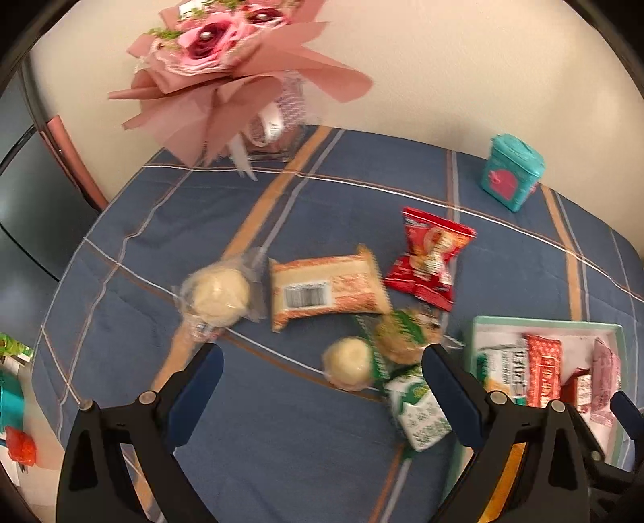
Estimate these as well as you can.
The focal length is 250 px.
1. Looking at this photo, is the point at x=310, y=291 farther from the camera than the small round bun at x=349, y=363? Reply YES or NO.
YES
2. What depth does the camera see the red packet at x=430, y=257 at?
roughly 19.2 cm
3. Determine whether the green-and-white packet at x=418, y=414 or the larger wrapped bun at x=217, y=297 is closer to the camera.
the green-and-white packet
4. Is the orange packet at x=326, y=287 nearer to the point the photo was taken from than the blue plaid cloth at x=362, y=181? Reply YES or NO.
YES
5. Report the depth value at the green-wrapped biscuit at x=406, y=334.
roughly 17.3 cm
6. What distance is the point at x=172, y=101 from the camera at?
roughly 18.4 cm
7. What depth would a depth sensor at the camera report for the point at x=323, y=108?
roughly 36.8 cm
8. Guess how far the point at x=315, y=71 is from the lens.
roughly 18.6 cm
